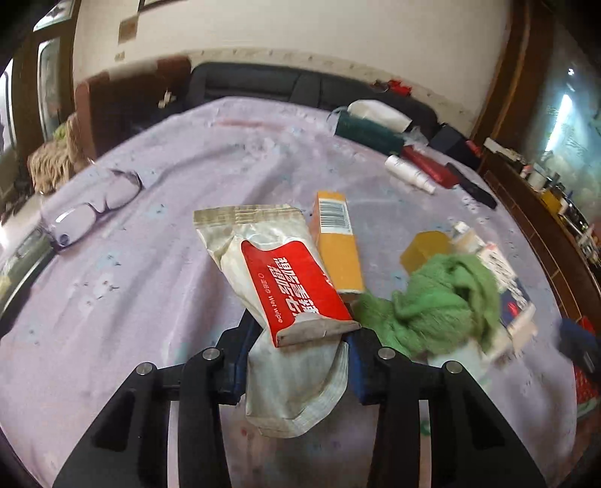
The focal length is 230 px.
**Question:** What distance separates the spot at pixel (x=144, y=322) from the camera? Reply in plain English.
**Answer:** The depth of the spot at pixel (x=144, y=322) is 12.7 cm.

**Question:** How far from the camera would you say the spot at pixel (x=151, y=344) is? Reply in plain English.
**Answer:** Measured from the camera, the spot at pixel (x=151, y=344) is 11.9 cm away.

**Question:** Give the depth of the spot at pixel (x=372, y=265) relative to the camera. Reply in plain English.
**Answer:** The estimated depth of the spot at pixel (x=372, y=265) from the camera is 20.8 cm.

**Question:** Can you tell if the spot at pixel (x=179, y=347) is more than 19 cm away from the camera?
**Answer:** no

